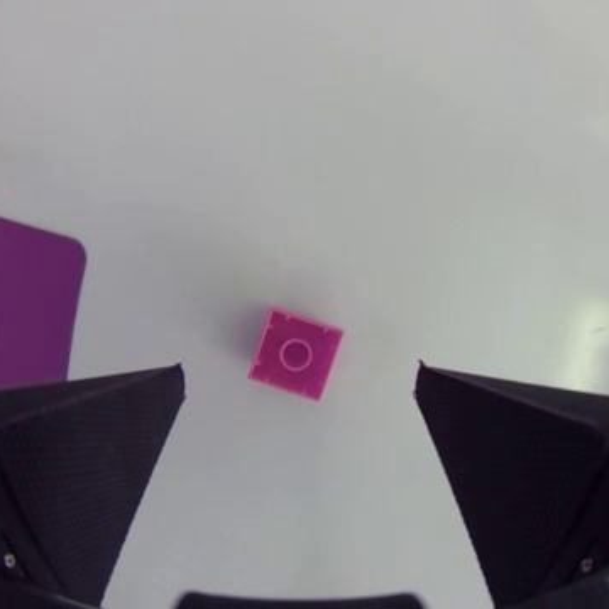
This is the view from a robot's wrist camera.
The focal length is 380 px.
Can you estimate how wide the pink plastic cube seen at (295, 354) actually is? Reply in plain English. 31 millimetres or so.
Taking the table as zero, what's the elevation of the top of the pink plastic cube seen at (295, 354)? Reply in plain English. It reaches 22 millimetres.
